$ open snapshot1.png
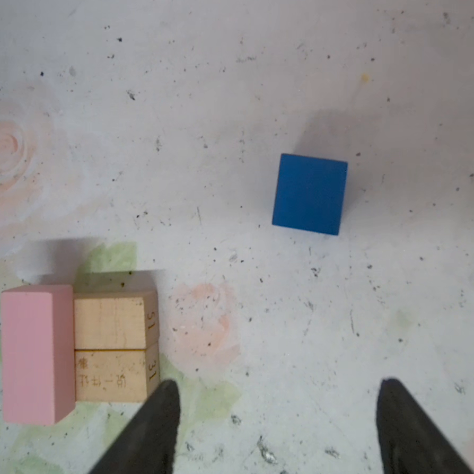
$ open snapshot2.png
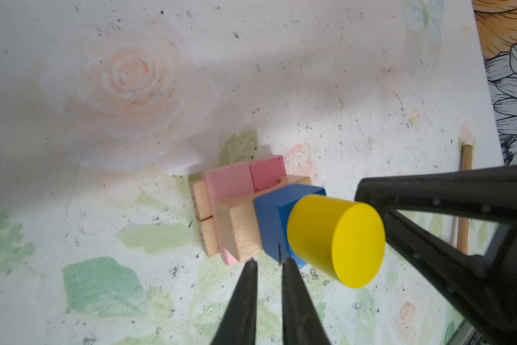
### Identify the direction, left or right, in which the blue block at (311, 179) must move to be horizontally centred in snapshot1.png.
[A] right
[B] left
[B]

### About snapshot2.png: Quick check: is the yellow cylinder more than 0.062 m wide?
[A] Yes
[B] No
[B]

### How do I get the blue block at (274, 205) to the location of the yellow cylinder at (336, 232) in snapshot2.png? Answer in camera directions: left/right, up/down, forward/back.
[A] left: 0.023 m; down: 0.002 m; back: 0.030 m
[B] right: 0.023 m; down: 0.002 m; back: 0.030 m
[B]

